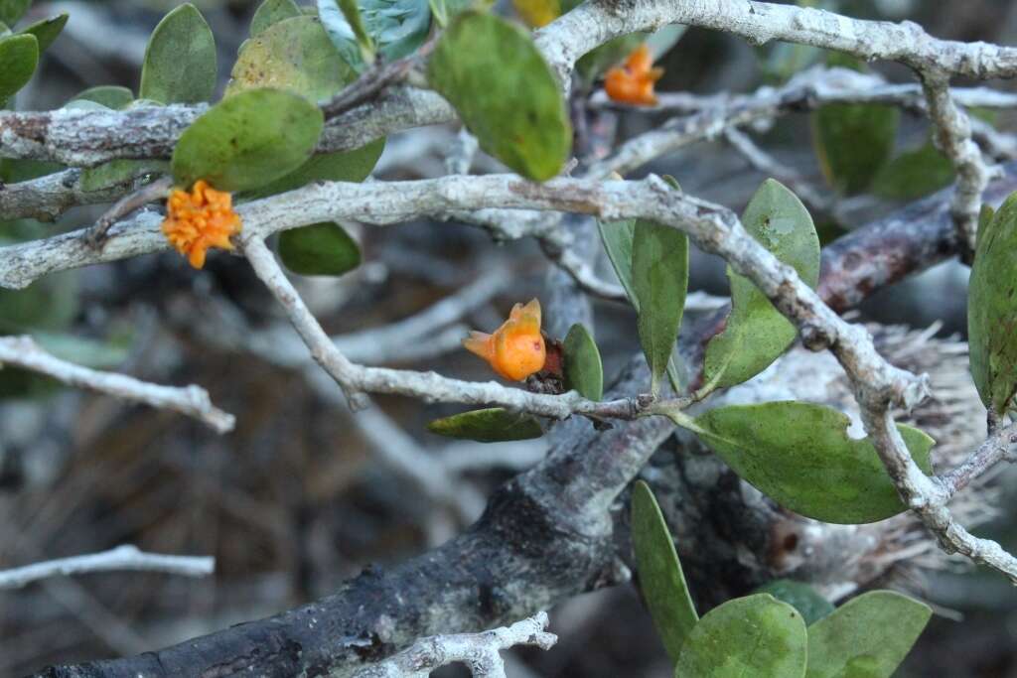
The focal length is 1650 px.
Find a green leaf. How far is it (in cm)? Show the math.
Location: (809, 459)
Endpoints: (695, 422), (930, 473)
Size in the image = √((930 − 695)² + (473 − 422)²) = 240 px
Actual size ≈ 4.4 cm
Depth = focal length × actual size ÷ size in the image = 1650 × 4.4 ÷ 240 = 30.3 cm
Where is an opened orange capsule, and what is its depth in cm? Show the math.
Location: (201, 220)
Endpoints: (182, 253), (217, 192)
Size in the image = √((217 − 182)² + (253 − 192)²) = 70 px
Actual size ≈ 1.3 cm
Depth = focal length × actual size ÷ size in the image = 1650 × 1.3 ÷ 70 = 30.6 cm
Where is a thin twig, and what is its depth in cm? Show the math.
Location: (127, 208)
Endpoints: (85, 240), (172, 177)
Size in the image = √((172 − 85)² + (240 − 177)²) = 107 px
Actual size ≈ 1.9 cm
Depth = focal length × actual size ÷ size in the image = 1650 × 1.9 ÷ 107 = 29.3 cm
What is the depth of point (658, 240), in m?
0.306
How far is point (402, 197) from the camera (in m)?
0.308
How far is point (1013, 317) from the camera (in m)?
0.309
